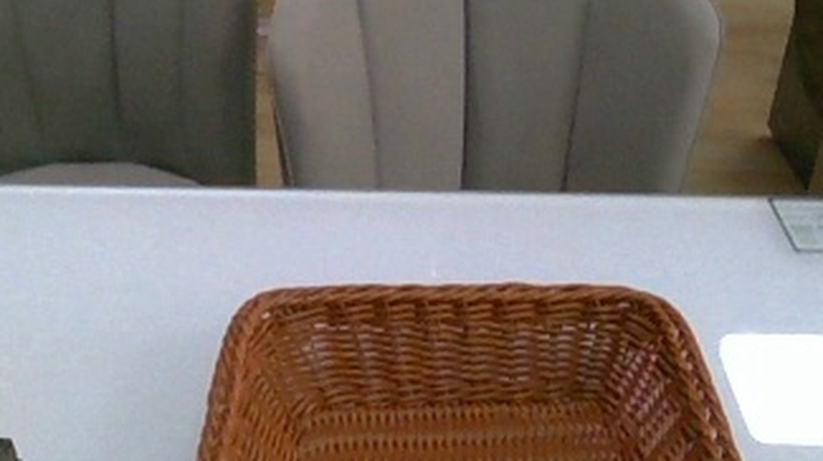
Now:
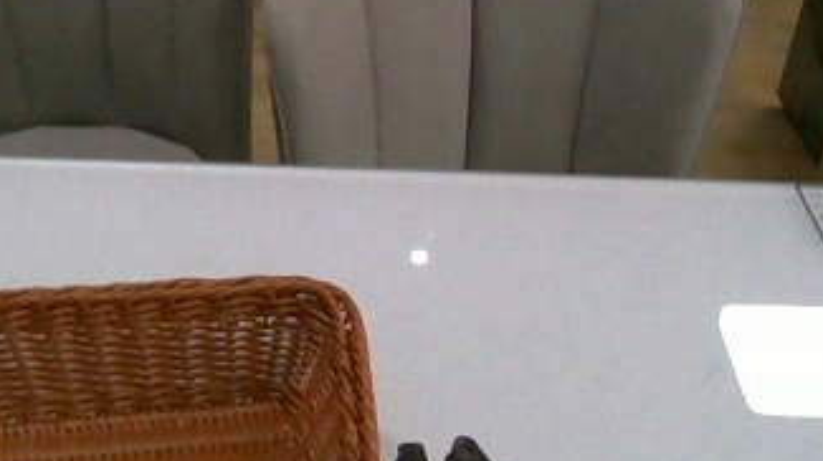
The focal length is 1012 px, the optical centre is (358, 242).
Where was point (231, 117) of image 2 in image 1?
[237, 154]
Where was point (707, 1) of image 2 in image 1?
[687, 32]
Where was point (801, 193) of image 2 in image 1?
[773, 205]
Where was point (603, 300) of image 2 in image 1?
hidden
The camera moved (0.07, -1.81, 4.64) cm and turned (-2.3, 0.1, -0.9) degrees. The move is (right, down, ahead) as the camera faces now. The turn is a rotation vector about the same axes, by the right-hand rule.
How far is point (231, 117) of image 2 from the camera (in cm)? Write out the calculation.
Same point in image 1: (237, 154)
Lens distortion: small
Corrected for the turn = (237, 154) rotated by (2.3, -0.1, 0.9) degrees = (236, 111)
Shift in y = 111 − 117 = -6 px, too small to triangulate
Depth ≈ 115.8 cm
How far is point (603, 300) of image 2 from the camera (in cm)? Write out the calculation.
Same point in image 1: hidden, so can't triangulate
Depth ≈ 63.7 cm
